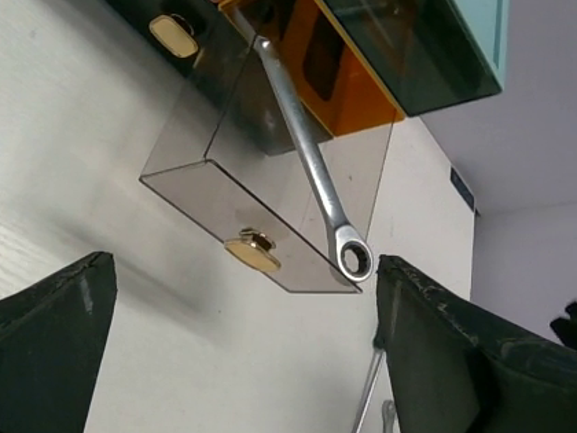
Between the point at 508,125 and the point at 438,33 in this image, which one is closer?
the point at 438,33

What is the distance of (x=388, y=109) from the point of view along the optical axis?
1.488 ft

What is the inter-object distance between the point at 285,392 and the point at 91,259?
0.414 metres

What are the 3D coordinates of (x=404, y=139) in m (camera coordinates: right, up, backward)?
(0.173, 0.115, -0.813)

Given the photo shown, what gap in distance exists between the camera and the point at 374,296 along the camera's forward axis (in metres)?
0.673

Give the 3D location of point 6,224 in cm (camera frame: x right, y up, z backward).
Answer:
(-17.8, -0.5, -33.0)

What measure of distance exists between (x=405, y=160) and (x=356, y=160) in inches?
14.02

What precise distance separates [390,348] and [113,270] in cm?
7.8

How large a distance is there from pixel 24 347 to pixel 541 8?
723mm

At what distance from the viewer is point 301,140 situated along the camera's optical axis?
0.388 m

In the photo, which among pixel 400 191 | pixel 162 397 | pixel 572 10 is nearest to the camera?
pixel 162 397

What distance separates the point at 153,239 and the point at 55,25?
0.568ft

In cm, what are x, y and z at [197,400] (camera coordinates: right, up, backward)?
(-7.3, -14.8, -43.2)

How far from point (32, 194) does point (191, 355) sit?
6.99 inches

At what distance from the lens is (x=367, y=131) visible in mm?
488

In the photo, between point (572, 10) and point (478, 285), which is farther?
point (478, 285)

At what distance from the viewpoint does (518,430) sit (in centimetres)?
6.8

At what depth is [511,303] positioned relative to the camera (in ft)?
3.086

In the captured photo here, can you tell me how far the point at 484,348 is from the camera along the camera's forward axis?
0.274 ft

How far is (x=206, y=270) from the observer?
46.0 centimetres

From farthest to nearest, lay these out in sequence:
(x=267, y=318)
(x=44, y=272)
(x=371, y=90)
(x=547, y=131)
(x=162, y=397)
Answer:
(x=547, y=131) → (x=267, y=318) → (x=371, y=90) → (x=162, y=397) → (x=44, y=272)

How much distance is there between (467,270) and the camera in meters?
0.932

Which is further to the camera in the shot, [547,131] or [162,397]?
[547,131]
